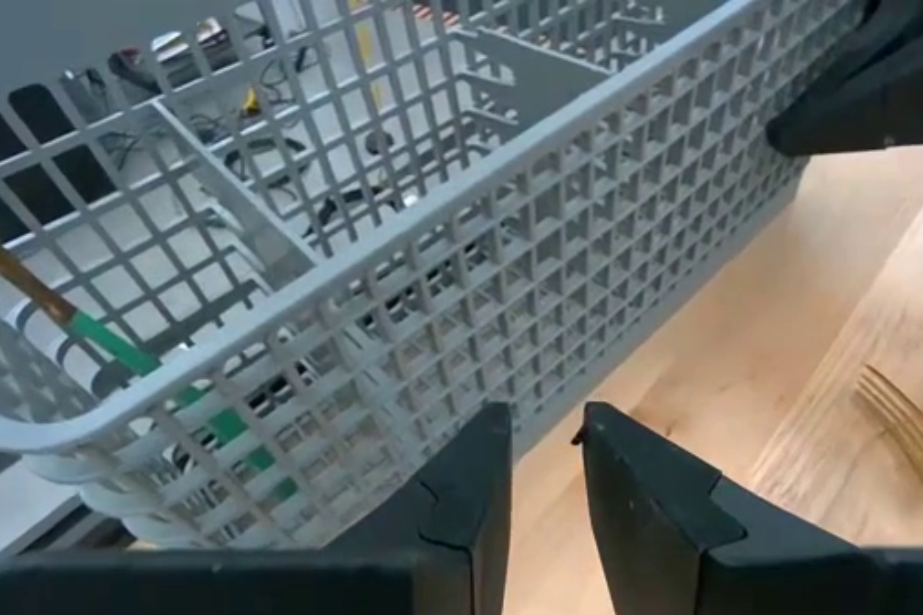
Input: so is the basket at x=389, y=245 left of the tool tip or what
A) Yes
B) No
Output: A
